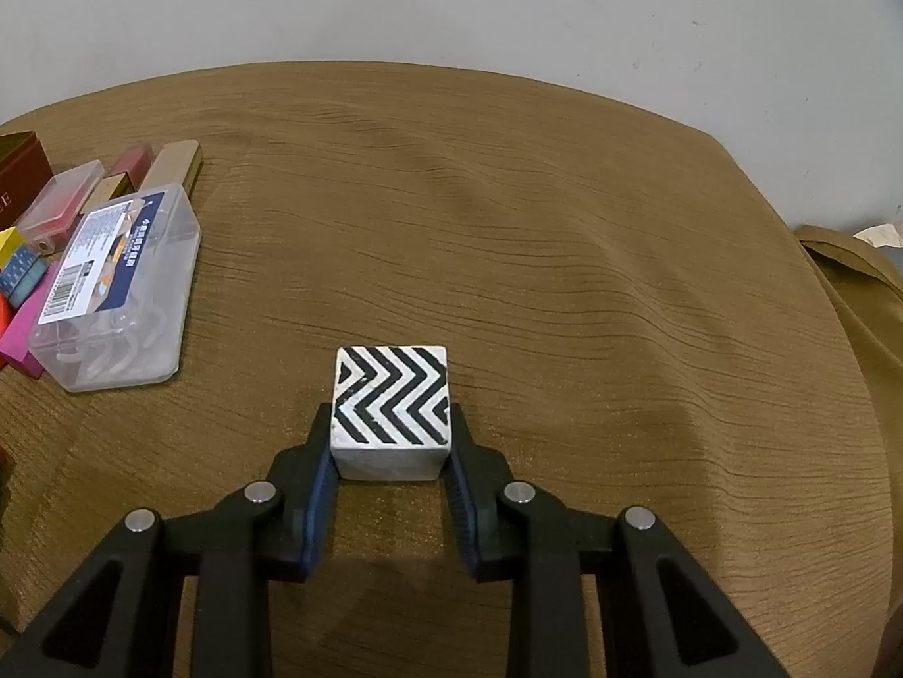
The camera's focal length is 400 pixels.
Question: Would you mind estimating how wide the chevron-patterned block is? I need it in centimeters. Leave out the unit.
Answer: 3.0

